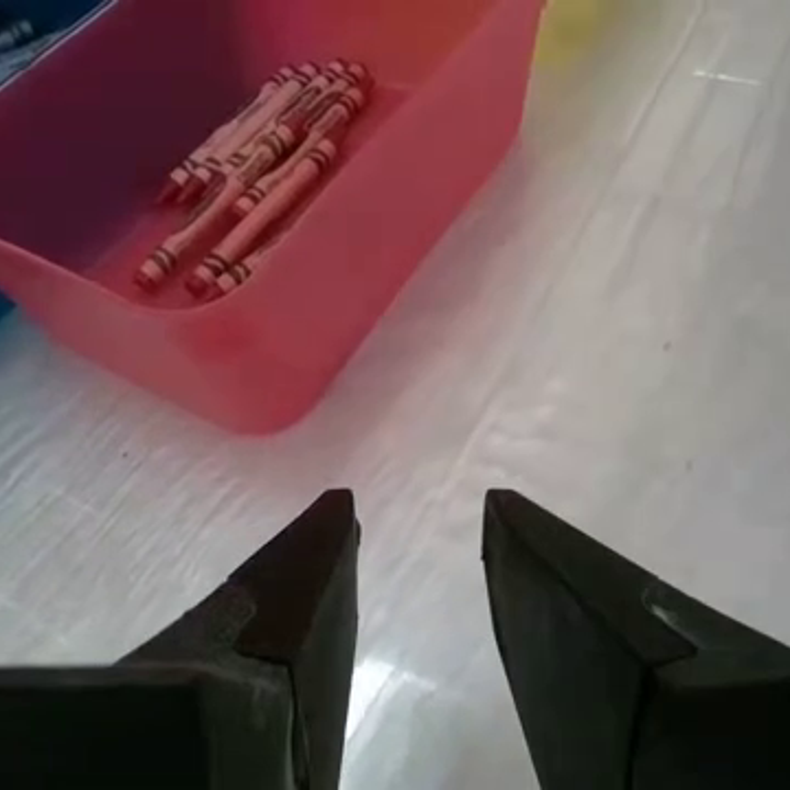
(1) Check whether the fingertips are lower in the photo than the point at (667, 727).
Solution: No.
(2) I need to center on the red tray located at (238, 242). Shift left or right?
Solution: left
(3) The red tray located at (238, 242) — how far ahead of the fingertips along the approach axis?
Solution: About 15.8 centimetres along the axis.
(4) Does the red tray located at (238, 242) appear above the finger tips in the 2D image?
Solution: Yes.
